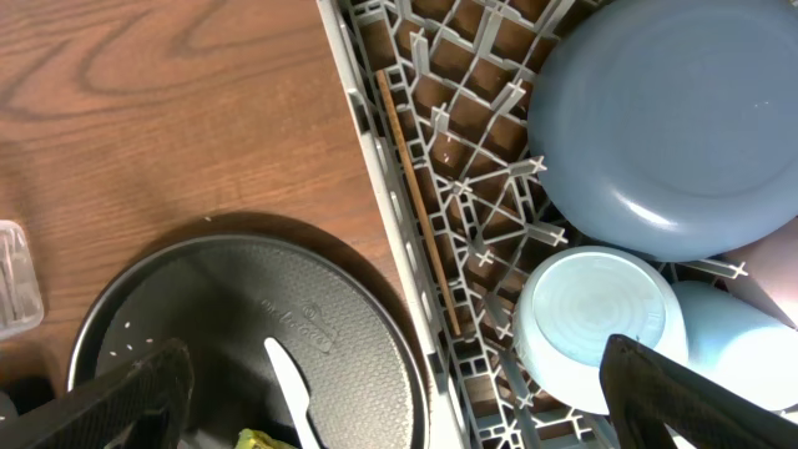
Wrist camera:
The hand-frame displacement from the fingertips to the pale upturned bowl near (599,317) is 13.6 cm to the right, 9.9 cm down and 14.9 cm forward.
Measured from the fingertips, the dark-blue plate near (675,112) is 25.8 cm away.
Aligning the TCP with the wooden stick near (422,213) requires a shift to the right.
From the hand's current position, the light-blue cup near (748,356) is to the right.
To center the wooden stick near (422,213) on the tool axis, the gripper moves 2.2 cm to the right and 6.9 cm down.
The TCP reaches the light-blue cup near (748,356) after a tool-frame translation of 22.6 cm to the right, 11.4 cm down and 12.9 cm forward.
